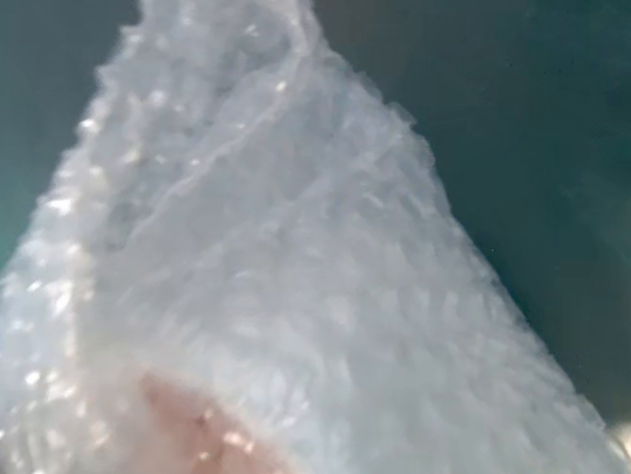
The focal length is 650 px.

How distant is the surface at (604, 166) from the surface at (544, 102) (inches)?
0.7 in.
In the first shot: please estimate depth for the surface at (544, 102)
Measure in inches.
5.7 in.
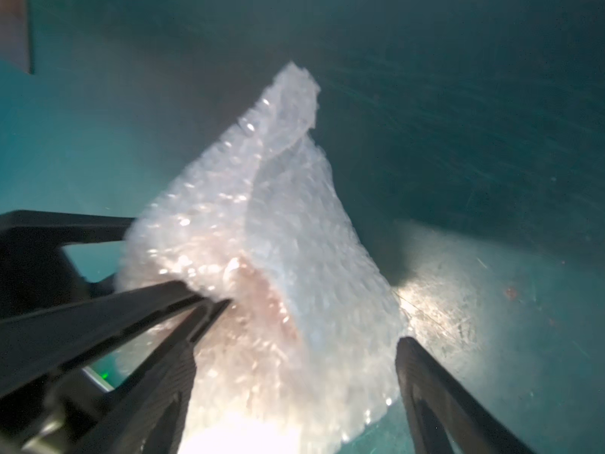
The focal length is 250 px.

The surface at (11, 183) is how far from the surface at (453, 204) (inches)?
20.8 in.
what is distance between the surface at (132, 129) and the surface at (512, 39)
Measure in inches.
9.8 in.
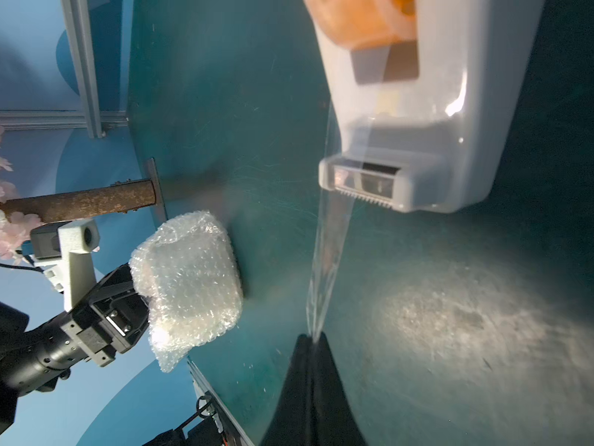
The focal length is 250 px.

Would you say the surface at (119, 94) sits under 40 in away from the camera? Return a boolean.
True
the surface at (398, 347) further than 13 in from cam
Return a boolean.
False
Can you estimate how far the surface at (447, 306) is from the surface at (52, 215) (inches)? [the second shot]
7.8 in.
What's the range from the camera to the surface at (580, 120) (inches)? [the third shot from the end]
5.6 in.
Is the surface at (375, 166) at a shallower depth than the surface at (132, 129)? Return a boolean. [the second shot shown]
True
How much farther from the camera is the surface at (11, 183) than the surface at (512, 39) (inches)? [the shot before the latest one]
8.8 in.
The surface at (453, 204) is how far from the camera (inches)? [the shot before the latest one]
5.1 in.
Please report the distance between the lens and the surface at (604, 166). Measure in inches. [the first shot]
5.6 in.
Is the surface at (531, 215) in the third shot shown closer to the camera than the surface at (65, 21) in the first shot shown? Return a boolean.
True
